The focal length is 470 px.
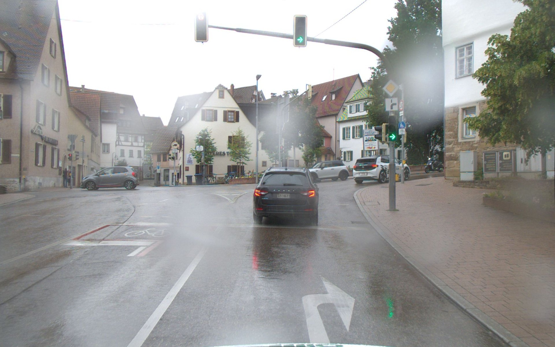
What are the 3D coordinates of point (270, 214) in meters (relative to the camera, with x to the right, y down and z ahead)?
(-0.29, 1.03, 11.65)

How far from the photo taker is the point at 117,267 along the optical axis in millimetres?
7275

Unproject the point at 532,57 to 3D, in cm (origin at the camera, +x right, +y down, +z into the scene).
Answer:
(691, -298, 1287)

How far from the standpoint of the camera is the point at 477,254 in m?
8.33

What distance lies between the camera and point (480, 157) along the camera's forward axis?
76.7 ft

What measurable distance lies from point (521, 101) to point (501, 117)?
2.79 m

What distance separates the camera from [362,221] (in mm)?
13768

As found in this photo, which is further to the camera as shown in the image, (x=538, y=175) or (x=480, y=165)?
(x=480, y=165)

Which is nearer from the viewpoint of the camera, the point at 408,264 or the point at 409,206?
the point at 408,264

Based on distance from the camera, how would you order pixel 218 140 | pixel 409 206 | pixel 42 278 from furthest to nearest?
pixel 218 140 → pixel 409 206 → pixel 42 278

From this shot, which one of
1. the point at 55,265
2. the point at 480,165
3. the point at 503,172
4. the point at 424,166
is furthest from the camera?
the point at 424,166

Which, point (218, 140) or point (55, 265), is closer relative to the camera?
point (55, 265)

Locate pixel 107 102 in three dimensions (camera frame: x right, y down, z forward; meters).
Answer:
(-28.35, -10.56, 75.98)

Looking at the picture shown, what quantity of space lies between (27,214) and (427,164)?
1408 inches

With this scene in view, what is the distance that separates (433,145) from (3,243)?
140ft

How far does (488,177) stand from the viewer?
22.1 metres

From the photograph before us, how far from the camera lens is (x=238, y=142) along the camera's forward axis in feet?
170

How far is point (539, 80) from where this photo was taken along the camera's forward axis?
12.0m

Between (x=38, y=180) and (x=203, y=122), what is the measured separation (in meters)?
21.0

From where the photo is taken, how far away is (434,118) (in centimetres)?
4349

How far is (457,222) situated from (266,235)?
5167mm

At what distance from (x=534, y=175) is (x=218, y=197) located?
13.8m

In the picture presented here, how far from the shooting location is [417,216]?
546 inches
